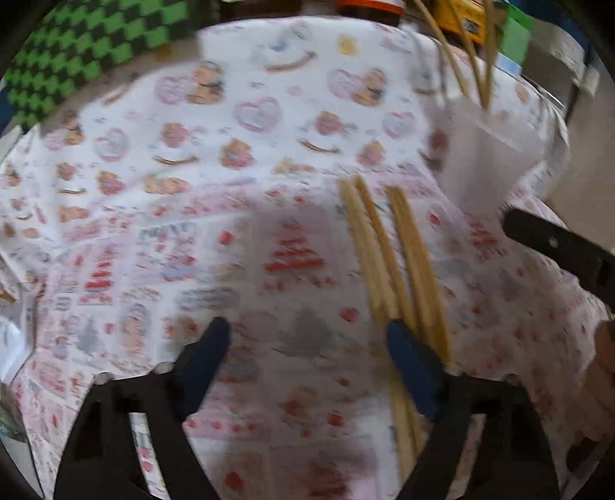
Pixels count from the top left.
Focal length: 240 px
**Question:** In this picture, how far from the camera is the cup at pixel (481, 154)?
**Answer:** Approx. 0.146 m

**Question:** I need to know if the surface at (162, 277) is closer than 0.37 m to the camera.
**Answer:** Yes

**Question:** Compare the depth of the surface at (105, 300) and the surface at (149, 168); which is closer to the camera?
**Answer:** The surface at (105, 300)

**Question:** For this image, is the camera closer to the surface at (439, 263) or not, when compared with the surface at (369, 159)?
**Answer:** Yes

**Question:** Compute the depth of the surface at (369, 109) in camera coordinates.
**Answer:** Approx. 0.175 m

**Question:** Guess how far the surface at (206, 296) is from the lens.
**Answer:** Approx. 0.147 m

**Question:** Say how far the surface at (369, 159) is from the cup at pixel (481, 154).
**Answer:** Approx. 0.115 m

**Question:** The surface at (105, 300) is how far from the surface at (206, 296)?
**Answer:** Approx. 0.099 m

